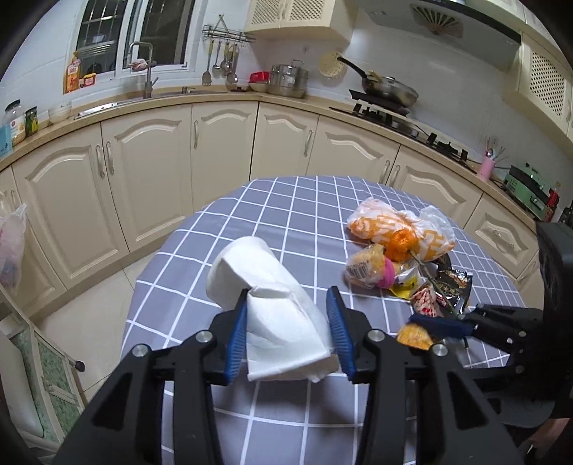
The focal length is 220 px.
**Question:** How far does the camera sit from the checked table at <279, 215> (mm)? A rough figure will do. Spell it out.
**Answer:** two hundred seventy-five millimetres

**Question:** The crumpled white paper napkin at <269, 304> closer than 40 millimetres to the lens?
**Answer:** no

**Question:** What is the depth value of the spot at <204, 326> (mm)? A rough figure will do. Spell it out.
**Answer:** one hundred forty-six millimetres

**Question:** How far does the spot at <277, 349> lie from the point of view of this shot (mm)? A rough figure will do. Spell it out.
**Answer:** ninety millimetres

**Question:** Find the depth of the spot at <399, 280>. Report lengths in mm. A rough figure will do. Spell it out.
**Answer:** one hundred ninety-four millimetres

